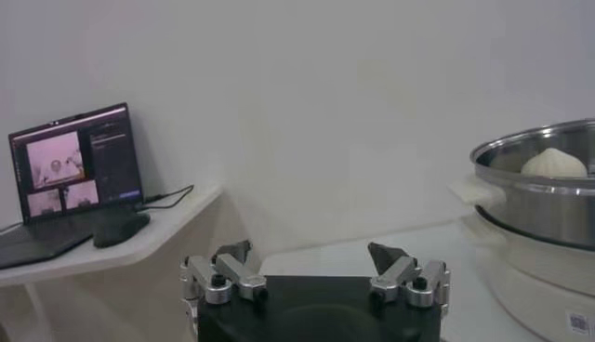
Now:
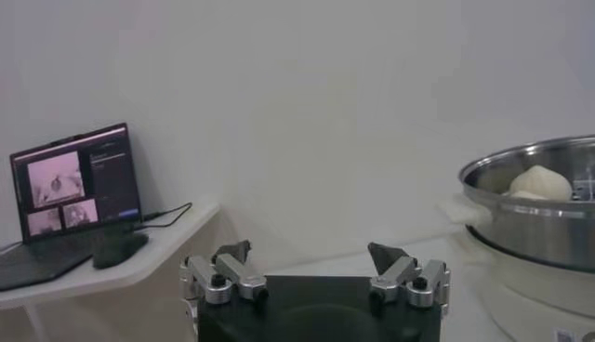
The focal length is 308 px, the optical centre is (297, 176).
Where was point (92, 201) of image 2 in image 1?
[93, 182]
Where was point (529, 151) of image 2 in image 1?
[544, 133]
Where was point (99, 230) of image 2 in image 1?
[100, 210]
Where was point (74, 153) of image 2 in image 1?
[74, 134]
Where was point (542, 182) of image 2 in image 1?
[557, 165]
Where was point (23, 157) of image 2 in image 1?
[22, 137]
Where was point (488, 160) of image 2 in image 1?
[501, 142]
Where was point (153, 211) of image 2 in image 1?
[155, 193]
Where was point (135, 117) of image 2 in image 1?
[135, 98]
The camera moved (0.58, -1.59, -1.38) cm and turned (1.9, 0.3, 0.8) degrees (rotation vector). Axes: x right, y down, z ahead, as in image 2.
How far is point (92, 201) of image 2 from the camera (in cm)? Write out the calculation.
In image 1: (93, 182)
Lens distortion: small
With the camera's turn undone = (93, 182) rotated by (-1.9, -0.3, -0.8) degrees = (91, 195)
Disparity in y = 195 - 201 = -6 px, too small to triangulate
Estimated depth: about 78.2 cm
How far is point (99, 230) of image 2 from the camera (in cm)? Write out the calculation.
In image 1: (100, 210)
Lens distortion: small
With the camera's turn undone = (100, 210) rotated by (-1.9, -0.3, -0.8) degrees = (97, 223)
Disparity in y = 223 - 230 = -7 px, too small to triangulate
Estimated depth: about 75.9 cm
